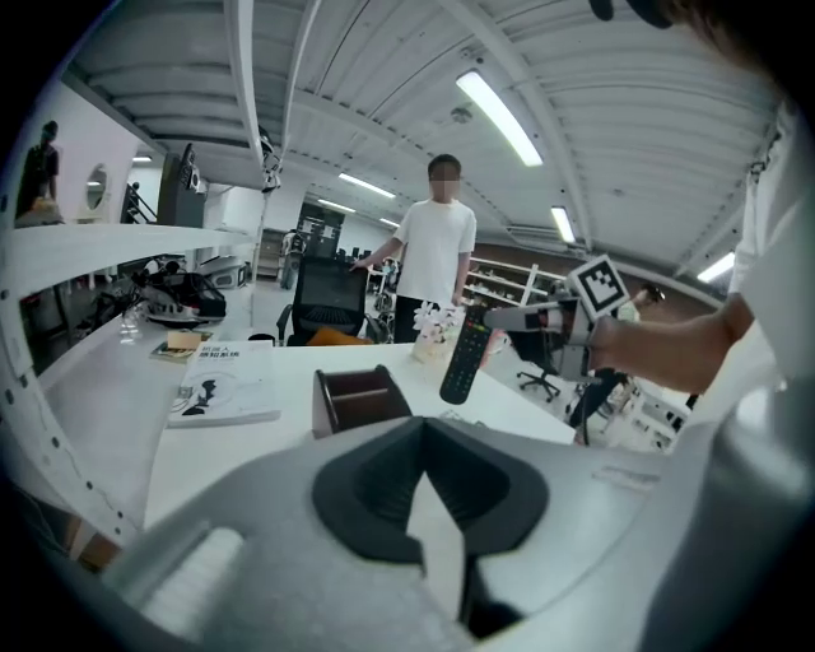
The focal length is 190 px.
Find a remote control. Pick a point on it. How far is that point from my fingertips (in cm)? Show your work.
Where the fingertips would meet: pixel (429, 410), depth ≈ 11.0 cm
Remote control: pixel (465, 357), depth ≈ 26.8 cm
Forward = object depth - fingertip depth = 26.8 - 11.0 = 15.8 cm
Right of the fingertips ≈ 6.3 cm
Down from the fingertips ≈ -0.4 cm
Straight-line distance = sqrt(forward^2 + right^2 + down^2) = sqrt(15.8^2 + 6.3^2 + (-0.4)^2) = 17.0 cm
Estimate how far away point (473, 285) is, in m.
5.106
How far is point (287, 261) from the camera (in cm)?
383.6
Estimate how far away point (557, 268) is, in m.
3.749
